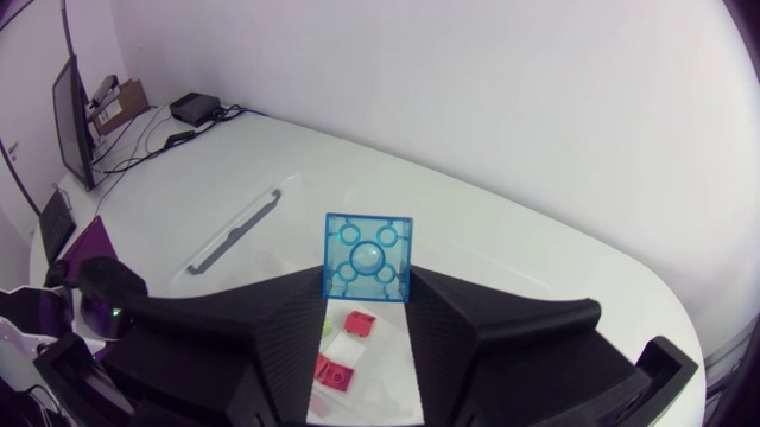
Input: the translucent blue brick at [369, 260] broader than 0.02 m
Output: Yes
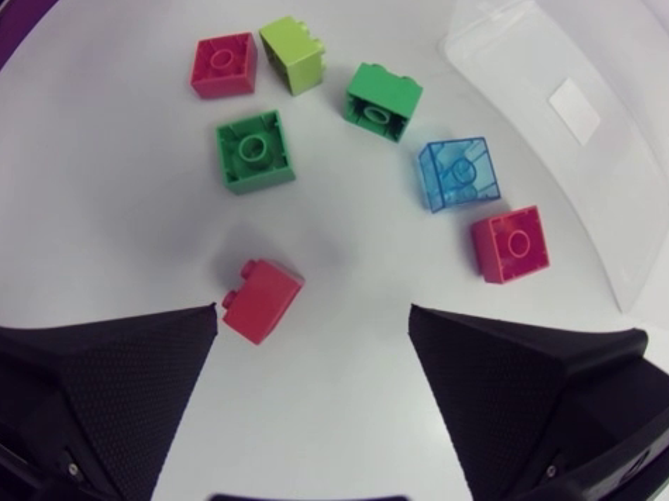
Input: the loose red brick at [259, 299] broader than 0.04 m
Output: No
